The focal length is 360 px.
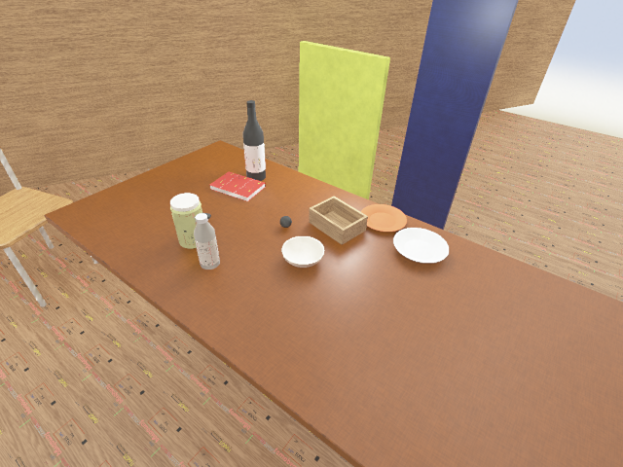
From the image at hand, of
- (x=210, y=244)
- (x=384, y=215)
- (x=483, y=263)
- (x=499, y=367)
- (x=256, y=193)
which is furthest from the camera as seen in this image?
(x=256, y=193)

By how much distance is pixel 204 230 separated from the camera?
0.97 metres

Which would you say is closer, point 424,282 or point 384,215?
point 424,282

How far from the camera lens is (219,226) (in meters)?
1.21

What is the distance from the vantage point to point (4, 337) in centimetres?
188.0

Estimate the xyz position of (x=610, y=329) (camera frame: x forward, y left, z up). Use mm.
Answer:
(924, -760, -243)

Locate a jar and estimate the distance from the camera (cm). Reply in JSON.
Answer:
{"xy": [185, 218], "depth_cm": 103.6}

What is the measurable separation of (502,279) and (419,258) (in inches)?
9.43

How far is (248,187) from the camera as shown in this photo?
1368mm

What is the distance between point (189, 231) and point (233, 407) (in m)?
0.97

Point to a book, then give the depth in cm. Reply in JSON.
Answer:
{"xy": [238, 186], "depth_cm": 137.1}

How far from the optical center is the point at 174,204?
102.8 cm

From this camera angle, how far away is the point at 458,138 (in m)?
2.12

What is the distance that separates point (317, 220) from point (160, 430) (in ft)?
3.80

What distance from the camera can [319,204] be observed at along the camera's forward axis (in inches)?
48.04

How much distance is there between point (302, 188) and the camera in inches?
55.47

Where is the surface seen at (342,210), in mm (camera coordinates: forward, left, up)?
(1251, -106, 79)

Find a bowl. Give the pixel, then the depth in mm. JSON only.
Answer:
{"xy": [303, 251], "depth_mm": 1114}

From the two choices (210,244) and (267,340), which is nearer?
(267,340)

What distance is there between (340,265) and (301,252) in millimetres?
126

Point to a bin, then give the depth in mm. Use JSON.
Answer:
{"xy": [340, 217], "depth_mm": 1261}
